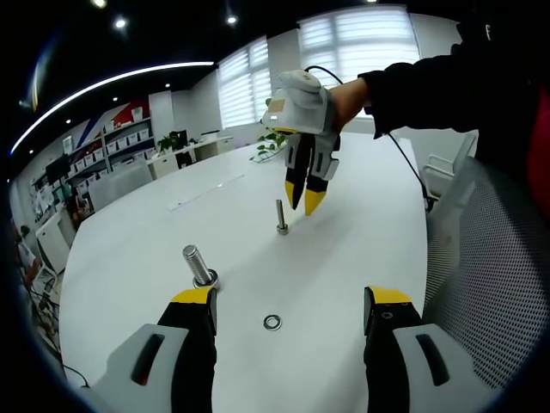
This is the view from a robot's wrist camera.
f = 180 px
Q1. How far into the scene is pixel [276, 85], counting from the camera in meters?
A1. 2.685 m.

Q2. How much distance separates the camera from the small bolt at pixel [281, 218] in meters?
A2. 0.295 m.

Q3. Less than 0.3 m from the camera: is that where pixel [276, 346] is? Write 1 for yes and 0 for no.
A3. 1

Q4. Give an estimate of the distance between the small bolt at pixel [281, 218] and the large bolt at pixel [199, 266]. (in meters)
A4. 0.151 m.

Q5. nearer the camera? the large bolt at pixel [199, 266] or pixel [203, 149]
A5. The large bolt at pixel [199, 266].

Q6. How far away from the viewer does pixel [246, 129] sit in meters?
A6. 3.560 m.

